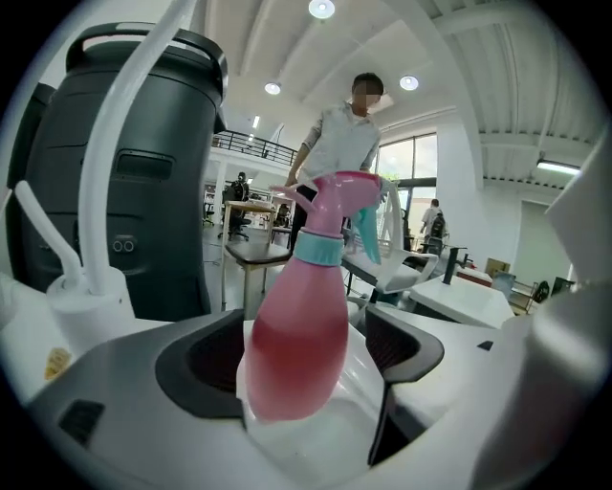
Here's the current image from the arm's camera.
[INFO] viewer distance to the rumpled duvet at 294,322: Rumpled duvet not found.
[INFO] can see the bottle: Yep.
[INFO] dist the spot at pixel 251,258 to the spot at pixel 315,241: 2.1 feet.
